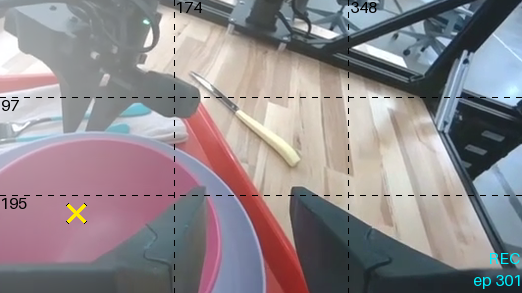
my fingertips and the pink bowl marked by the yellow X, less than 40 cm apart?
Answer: Yes.
